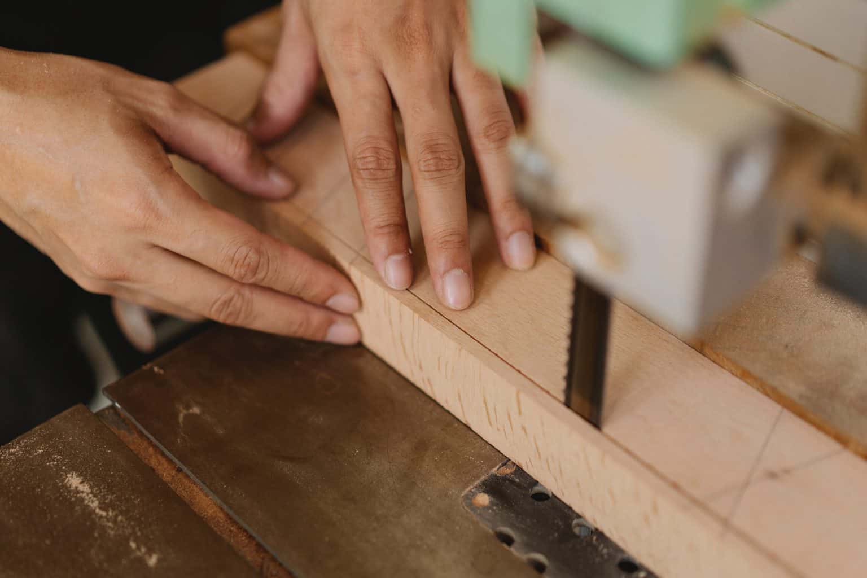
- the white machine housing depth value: 41.5 centimetres
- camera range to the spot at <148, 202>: 60.5 centimetres
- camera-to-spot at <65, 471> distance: 58.1 centimetres
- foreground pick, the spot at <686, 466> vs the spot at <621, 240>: the spot at <621, 240>
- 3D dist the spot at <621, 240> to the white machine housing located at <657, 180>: 2.9 centimetres
